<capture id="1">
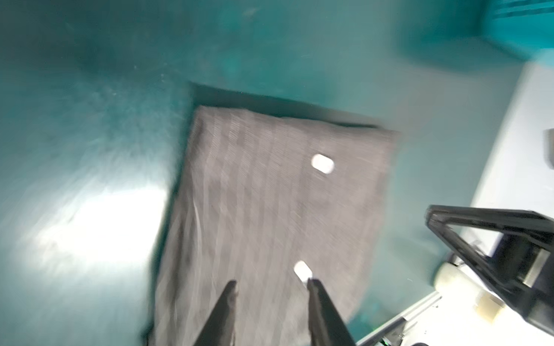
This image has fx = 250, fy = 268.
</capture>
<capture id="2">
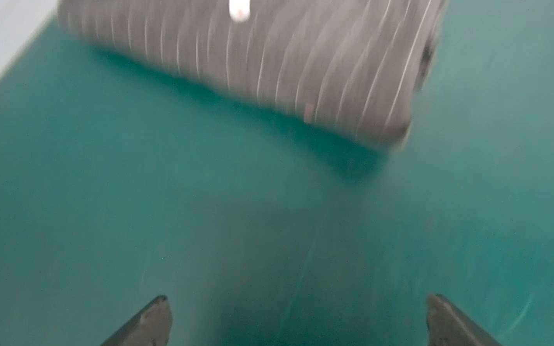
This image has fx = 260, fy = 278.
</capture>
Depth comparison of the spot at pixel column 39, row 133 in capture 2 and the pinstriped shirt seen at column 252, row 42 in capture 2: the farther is the spot at pixel column 39, row 133 in capture 2.
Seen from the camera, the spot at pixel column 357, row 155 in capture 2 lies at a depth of 14.9 centimetres.
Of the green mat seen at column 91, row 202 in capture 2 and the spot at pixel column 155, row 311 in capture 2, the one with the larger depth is the green mat seen at column 91, row 202 in capture 2.
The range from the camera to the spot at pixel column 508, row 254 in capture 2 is 12.4 centimetres.
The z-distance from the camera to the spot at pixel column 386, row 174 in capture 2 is 14.4 centimetres.
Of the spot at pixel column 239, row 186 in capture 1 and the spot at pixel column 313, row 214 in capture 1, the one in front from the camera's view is the spot at pixel column 239, row 186 in capture 1.
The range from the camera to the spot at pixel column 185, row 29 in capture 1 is 13.7 centimetres.
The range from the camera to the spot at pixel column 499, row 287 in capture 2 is 12.0 centimetres.
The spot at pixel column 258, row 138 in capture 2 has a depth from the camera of 15.9 centimetres.
